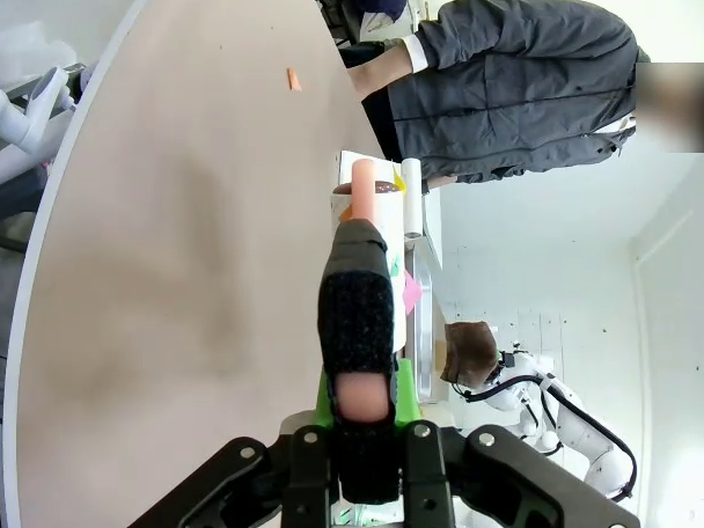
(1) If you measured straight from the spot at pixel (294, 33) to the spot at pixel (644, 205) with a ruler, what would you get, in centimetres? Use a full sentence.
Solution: Measured in 3D, the distance from the spot at pixel (294, 33) to the spot at pixel (644, 205) is 374.5 cm.
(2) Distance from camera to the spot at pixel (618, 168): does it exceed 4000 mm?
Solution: No
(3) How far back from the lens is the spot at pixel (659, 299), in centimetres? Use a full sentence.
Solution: The depth of the spot at pixel (659, 299) is 304.9 cm.
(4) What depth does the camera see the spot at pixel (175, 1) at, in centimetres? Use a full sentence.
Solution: Looking through the camera, the spot at pixel (175, 1) is about 21.3 cm away.
